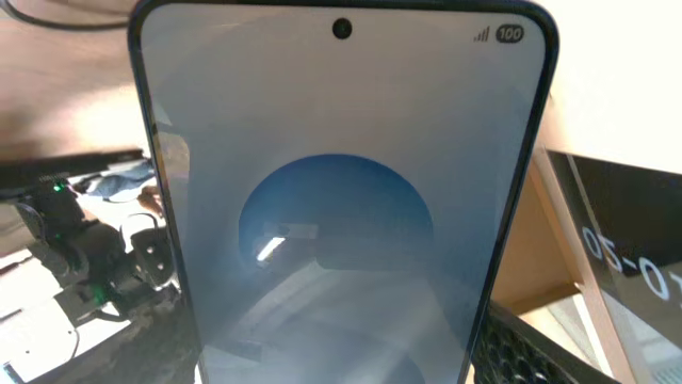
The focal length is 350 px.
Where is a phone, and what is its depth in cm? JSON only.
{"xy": [342, 112], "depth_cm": 6.3}
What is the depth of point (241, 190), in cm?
7.0
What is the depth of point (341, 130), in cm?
6.4
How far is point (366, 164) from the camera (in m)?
0.067
